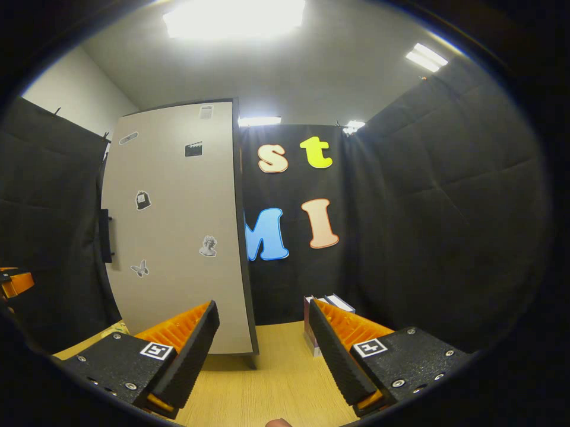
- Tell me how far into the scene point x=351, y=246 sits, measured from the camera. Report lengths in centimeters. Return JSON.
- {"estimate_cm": 100.0}
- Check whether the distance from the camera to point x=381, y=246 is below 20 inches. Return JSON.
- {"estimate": false}
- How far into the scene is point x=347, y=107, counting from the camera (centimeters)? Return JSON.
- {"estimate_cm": 219.0}
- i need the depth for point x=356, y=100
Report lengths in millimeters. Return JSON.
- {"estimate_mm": 2016}
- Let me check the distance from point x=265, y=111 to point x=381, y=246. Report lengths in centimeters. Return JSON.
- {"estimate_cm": 244.1}
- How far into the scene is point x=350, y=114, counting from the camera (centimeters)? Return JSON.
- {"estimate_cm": 232.6}
